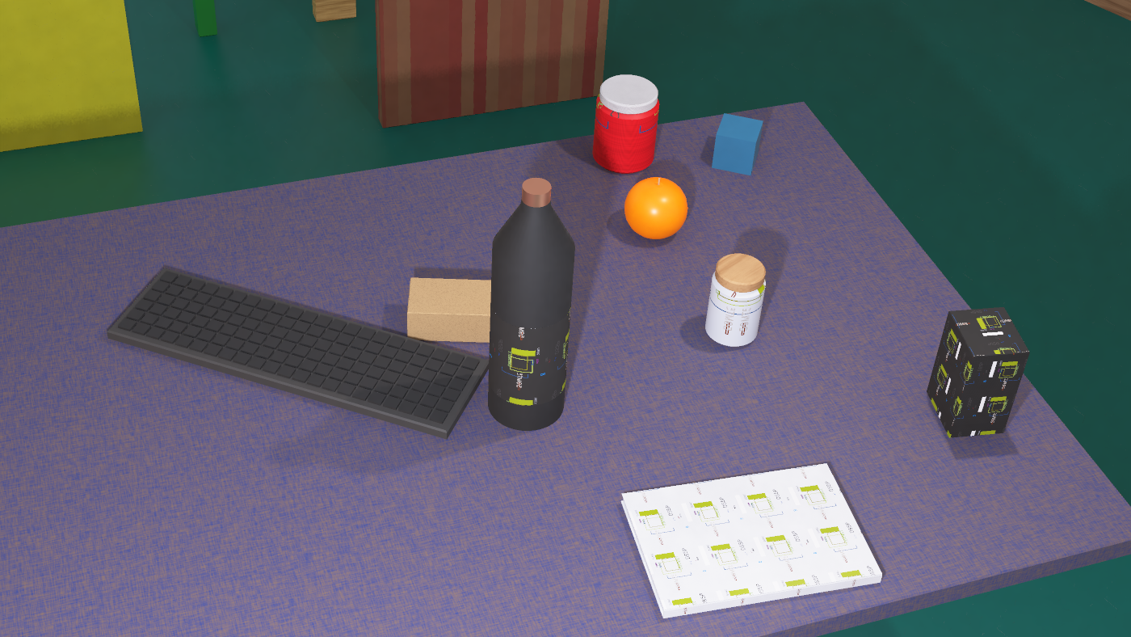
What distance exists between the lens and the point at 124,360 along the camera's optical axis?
186.8 cm

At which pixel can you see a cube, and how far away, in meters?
(737,144), 2.186 meters

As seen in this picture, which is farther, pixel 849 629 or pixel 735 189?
pixel 849 629

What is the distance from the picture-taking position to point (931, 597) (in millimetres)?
1677

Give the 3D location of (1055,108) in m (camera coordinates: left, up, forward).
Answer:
(-1.144, 0.489, 3.734)

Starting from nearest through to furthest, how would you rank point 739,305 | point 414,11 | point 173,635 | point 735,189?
1. point 173,635
2. point 739,305
3. point 735,189
4. point 414,11

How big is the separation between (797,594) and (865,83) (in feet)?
7.641

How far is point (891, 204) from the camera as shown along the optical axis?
134.50 inches

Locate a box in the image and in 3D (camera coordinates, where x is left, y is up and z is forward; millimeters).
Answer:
(977,372), at (-457, -60, 1775)

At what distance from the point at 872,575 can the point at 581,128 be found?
2049mm

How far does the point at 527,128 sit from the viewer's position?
140.08 inches

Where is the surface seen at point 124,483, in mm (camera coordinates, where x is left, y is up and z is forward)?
(476, -177, 1723)

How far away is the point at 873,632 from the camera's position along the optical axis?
2545 mm

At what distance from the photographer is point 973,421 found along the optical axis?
1829 millimetres

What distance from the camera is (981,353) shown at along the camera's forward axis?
5.779 ft

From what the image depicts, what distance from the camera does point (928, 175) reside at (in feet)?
11.491

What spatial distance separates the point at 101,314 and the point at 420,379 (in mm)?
406

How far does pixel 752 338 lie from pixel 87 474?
78.5cm

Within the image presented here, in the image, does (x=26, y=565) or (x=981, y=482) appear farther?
(x=981, y=482)
